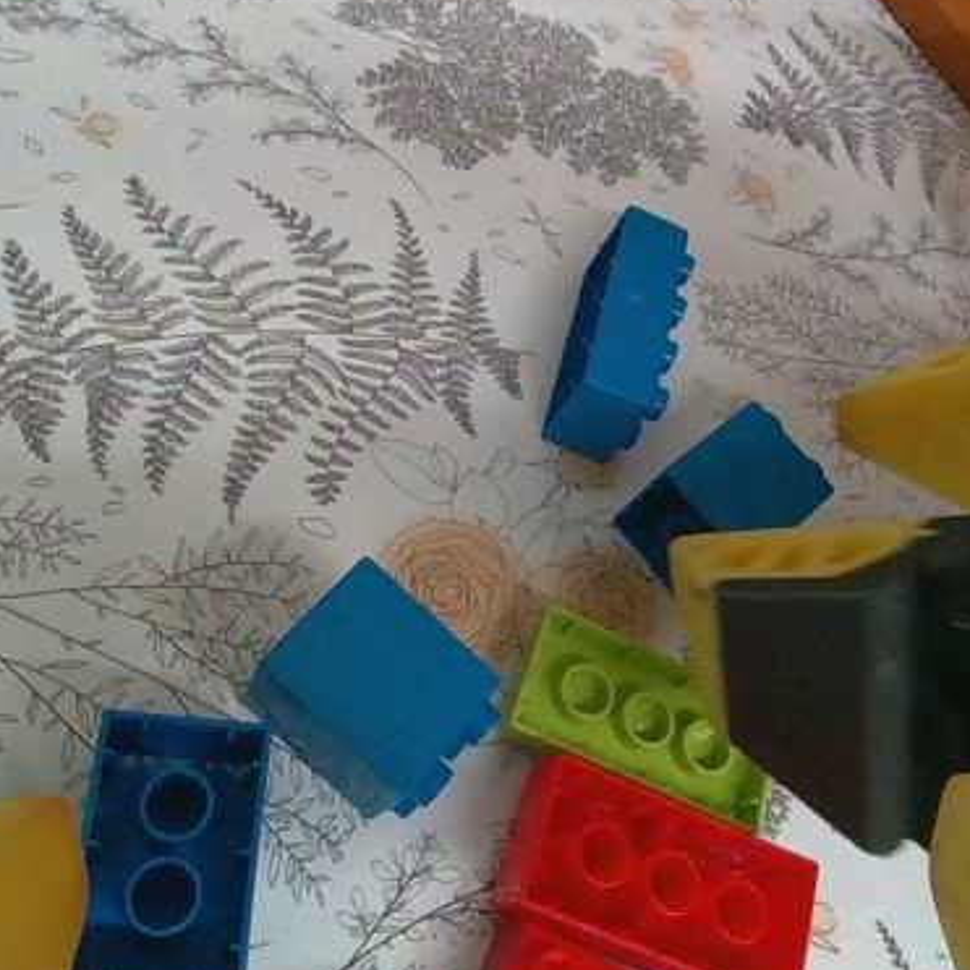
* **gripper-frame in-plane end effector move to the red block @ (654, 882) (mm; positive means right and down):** (+33, +99)
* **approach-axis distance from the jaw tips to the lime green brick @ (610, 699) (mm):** 119
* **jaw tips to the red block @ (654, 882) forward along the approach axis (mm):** 83
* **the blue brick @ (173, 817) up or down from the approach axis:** down
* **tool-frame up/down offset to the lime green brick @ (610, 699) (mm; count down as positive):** +80
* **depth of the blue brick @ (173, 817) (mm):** 190
